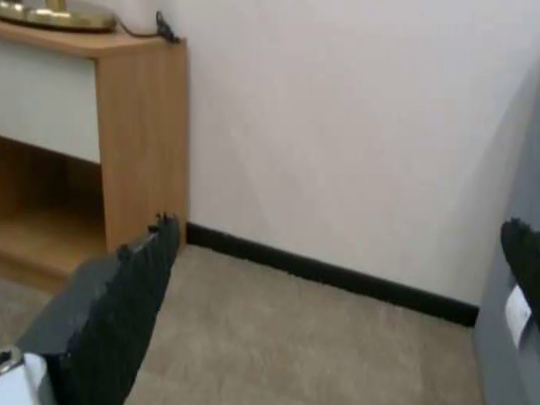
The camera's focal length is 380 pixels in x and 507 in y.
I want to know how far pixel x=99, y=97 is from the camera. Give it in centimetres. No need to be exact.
Looks like 73 centimetres.
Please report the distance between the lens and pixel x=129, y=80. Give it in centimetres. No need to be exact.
About 80 centimetres from the camera.
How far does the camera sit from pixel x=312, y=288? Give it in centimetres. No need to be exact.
The depth is 103 centimetres.
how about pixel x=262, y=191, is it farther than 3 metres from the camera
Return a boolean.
False
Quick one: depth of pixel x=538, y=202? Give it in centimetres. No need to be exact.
Roughly 69 centimetres from the viewpoint.
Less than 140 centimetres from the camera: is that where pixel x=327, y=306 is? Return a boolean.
True
